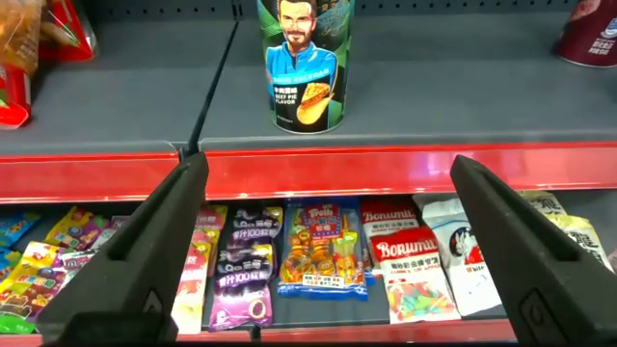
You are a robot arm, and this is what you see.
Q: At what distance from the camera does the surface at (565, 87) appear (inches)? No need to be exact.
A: 12in.
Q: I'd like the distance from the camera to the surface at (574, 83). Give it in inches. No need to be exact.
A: 12in.
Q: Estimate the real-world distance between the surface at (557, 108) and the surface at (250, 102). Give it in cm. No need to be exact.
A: 28cm.
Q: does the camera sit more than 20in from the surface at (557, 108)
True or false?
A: False.
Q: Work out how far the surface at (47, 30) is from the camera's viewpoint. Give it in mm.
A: 327mm.
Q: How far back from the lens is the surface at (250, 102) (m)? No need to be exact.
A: 0.28m.
